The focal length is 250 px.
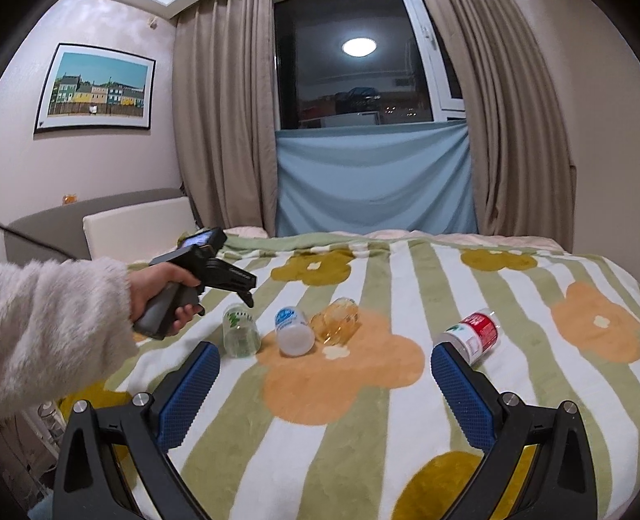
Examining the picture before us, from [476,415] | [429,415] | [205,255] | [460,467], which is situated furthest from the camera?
[205,255]

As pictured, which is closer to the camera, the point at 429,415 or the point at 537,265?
the point at 429,415

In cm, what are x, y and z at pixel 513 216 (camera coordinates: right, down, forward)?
(102.1, -24.4, 103.8)

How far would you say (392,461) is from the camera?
183mm

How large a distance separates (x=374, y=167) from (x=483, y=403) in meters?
1.313

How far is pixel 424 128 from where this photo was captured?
1116 mm

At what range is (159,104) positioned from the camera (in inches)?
39.64

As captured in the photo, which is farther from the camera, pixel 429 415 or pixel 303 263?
pixel 303 263

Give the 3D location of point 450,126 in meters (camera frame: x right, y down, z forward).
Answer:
(0.693, -0.728, 1.083)

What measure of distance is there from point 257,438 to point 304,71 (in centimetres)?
175.1

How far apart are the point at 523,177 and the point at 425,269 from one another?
0.943 meters

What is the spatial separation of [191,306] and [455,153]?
1391 mm

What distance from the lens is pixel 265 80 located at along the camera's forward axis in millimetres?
1029

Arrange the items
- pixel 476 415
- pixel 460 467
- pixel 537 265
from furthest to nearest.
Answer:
1. pixel 537 265
2. pixel 460 467
3. pixel 476 415

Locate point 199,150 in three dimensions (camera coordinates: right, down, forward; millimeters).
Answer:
(-635, -588, 1136)

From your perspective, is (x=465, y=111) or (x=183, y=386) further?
(x=465, y=111)

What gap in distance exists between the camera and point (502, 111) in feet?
2.766

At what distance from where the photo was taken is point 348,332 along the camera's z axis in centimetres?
43.0

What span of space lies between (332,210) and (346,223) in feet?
0.336

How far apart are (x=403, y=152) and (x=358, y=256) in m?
0.720

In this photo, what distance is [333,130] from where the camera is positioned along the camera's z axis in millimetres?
1211

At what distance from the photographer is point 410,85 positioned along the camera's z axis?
1.161 metres

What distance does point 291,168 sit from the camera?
4.290 ft
